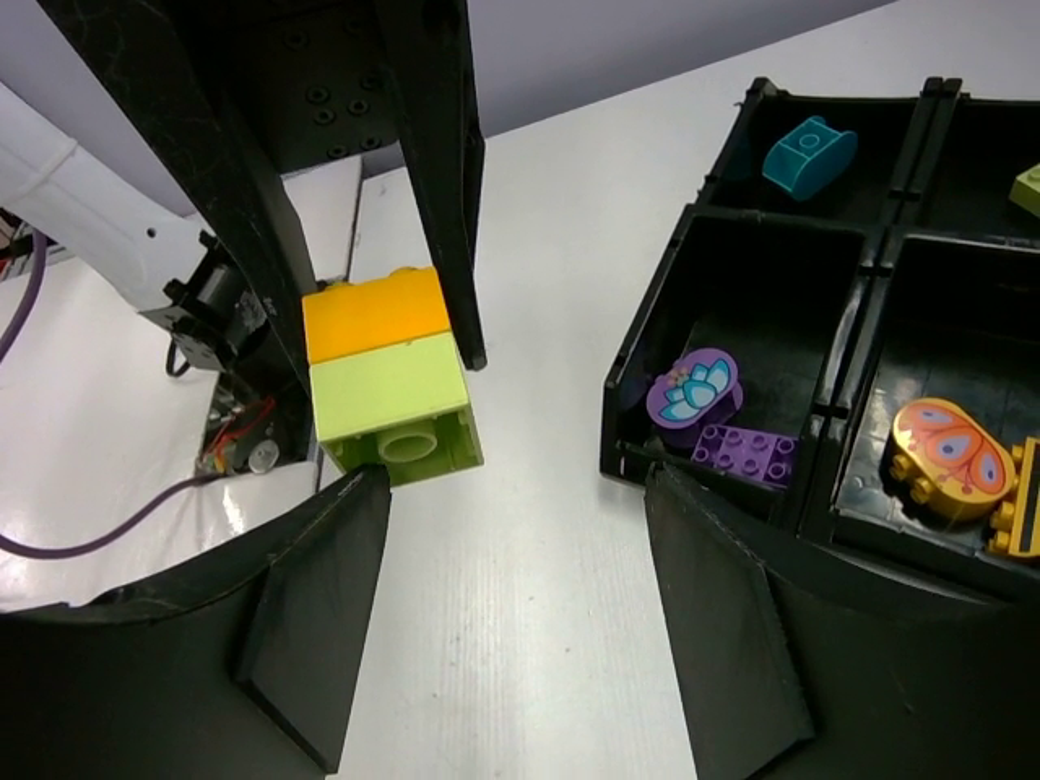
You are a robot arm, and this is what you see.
Would you say the small teal plastic brick near (814, 153) is wider than 0.1 m? Answer in JSON.
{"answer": false}
Verify: width of the lime green brick near (392, 405) > 0.06 m? Answer in JSON.
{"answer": false}
How much distance separates the camera from the small teal plastic brick near (814, 153) (m)? Answer in JSON.
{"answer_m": 0.459}
